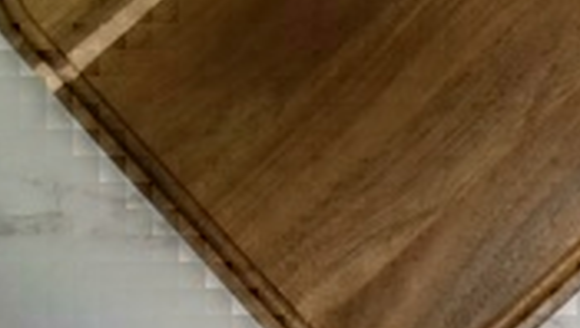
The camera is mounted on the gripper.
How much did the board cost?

Can't tell from the photo

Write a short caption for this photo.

Corner of a wooden board on a pale marbled surface

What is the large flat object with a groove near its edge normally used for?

Cutting or serving food

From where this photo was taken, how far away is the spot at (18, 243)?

In camera coordinates, the spot at (18, 243) has a depth of 49.3 cm.

